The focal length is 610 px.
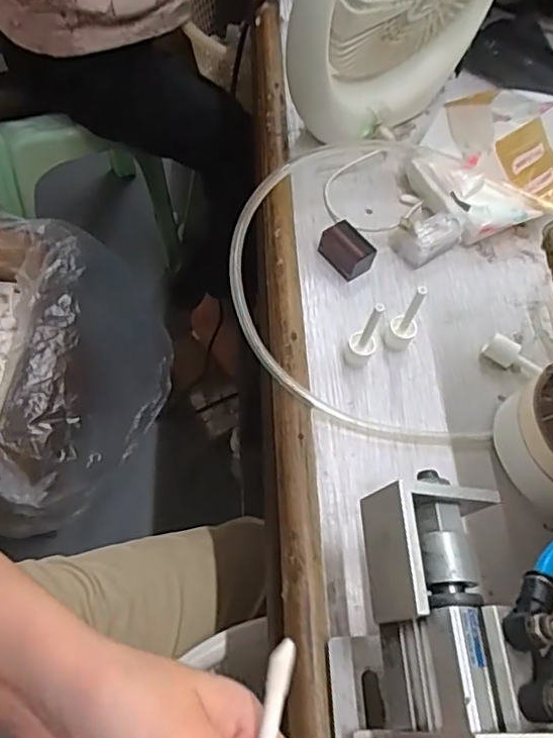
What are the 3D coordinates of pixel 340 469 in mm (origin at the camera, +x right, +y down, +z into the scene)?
(41, 65, 405)

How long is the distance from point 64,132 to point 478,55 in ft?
2.00

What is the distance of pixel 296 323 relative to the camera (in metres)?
0.44

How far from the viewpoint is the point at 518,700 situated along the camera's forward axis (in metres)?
0.26

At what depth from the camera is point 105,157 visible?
1.40m

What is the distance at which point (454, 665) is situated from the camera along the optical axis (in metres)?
0.27

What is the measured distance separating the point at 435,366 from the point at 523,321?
84 millimetres

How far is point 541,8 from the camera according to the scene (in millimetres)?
676

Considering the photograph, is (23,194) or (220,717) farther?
(23,194)

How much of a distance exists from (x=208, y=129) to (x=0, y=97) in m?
0.34

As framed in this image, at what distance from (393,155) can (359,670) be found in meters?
0.40

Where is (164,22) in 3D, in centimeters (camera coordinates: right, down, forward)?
(-15.6, -48.2, 82.6)

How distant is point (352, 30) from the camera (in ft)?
1.42

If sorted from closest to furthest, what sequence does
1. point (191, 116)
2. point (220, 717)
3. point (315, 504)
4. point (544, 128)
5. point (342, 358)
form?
point (220, 717) → point (315, 504) → point (342, 358) → point (544, 128) → point (191, 116)

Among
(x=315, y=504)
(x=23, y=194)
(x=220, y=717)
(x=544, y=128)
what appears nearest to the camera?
(x=220, y=717)

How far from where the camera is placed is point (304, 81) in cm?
47.0

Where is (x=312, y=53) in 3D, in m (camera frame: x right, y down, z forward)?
(0.026, -0.232, 0.443)

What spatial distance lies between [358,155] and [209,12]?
0.62m

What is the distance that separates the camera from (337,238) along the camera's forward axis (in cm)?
47.1

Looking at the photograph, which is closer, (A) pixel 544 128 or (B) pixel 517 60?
(A) pixel 544 128

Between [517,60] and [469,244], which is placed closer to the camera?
[469,244]

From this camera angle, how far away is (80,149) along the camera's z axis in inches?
36.03

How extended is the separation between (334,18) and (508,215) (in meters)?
0.20
